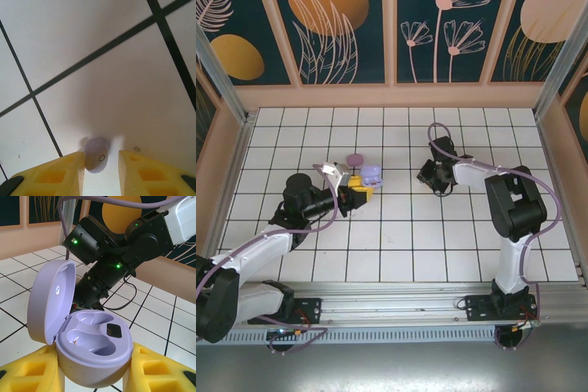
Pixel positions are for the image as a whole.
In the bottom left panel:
Assess if the lavender charging case at (92, 345) is at a larger distance from the camera than the point at (155, 270).

Nope.

is the point at (8, 337) behind the point at (186, 343) depth-wise

Nope.

What's the depth of the point at (54, 272) in this frame in m?

Around 0.068 metres.

Distance of the point at (151, 370) from the lens in m?

Around 0.071 metres.

The point at (113, 218) vs the point at (102, 312), which is nearer the lens?

The point at (102, 312).

How much distance lies between the point at (113, 218) and the lavender charging case at (92, 345), point to point in m?

Around 0.741 metres.

